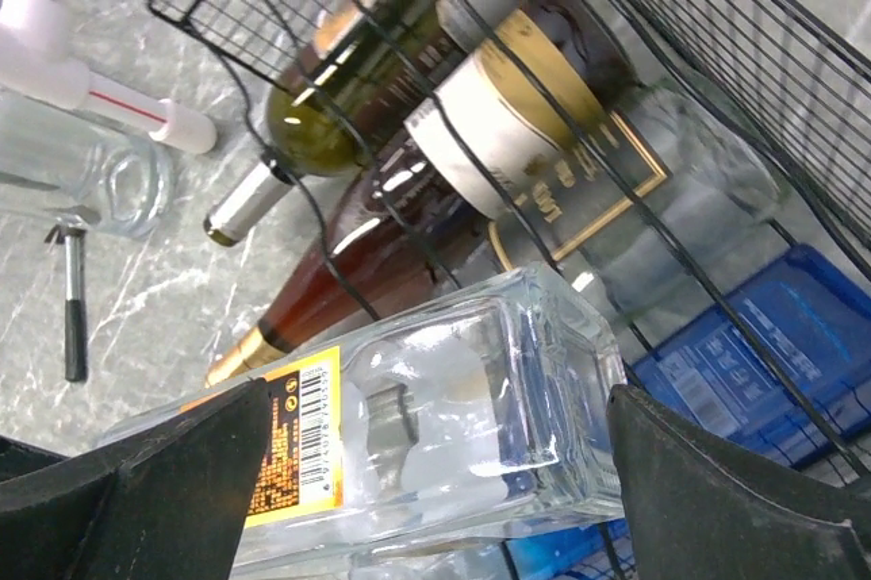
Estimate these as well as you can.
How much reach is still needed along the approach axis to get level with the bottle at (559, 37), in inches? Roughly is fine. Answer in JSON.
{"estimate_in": 8}

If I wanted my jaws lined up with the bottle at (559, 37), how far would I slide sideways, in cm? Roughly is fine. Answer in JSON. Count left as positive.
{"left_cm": -5}

